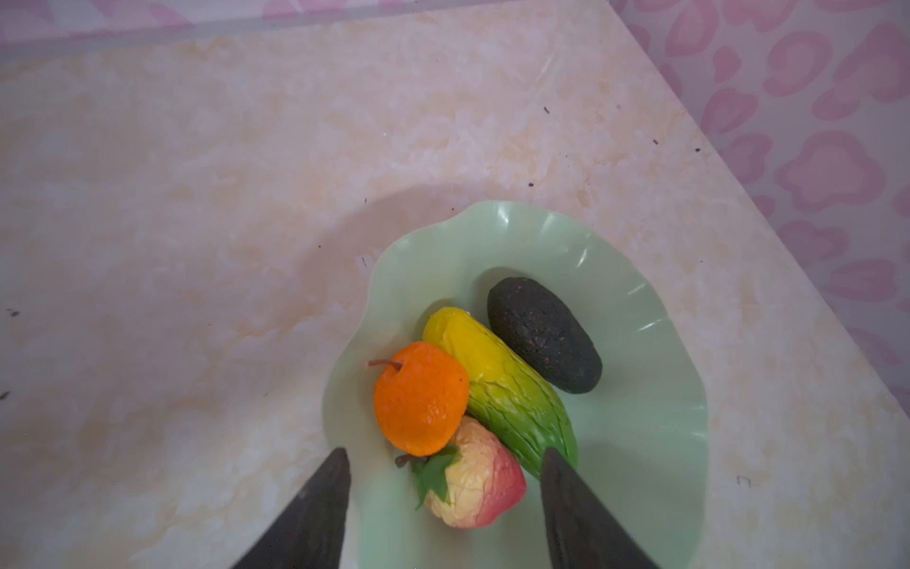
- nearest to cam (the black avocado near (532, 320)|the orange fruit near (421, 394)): The orange fruit
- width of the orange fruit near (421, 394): 4.8 cm
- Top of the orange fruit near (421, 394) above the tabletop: 7.2 cm
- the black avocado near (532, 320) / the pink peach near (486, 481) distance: 8.9 cm
